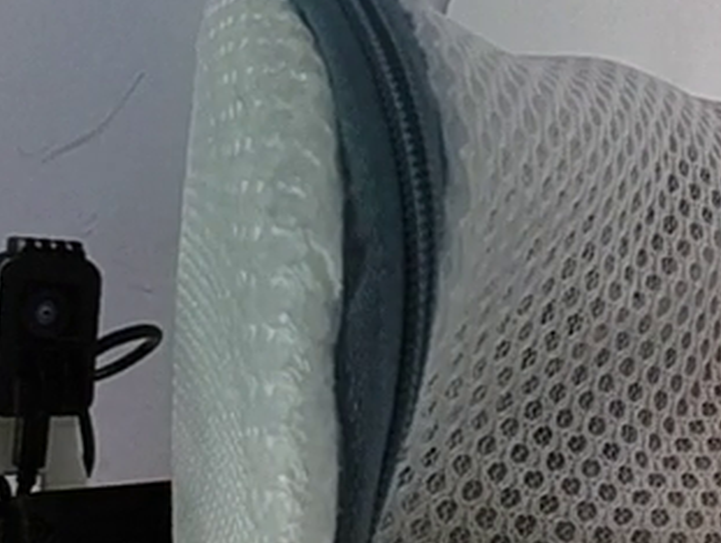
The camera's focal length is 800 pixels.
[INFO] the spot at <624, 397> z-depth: 11.0 cm.
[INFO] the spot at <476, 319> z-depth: 10.4 cm.
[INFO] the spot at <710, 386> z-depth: 11.4 cm.
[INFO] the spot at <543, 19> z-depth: 62.3 cm.
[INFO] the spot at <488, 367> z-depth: 10.6 cm.
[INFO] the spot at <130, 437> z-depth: 64.3 cm.
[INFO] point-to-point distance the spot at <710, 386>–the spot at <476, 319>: 4.1 cm.
